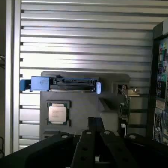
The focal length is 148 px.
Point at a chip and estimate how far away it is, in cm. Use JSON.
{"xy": [57, 113], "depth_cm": 35.2}
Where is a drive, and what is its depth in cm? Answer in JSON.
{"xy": [63, 84], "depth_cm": 21.3}
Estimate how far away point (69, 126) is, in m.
0.367
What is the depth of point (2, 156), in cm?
126.8
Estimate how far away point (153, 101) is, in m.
0.347
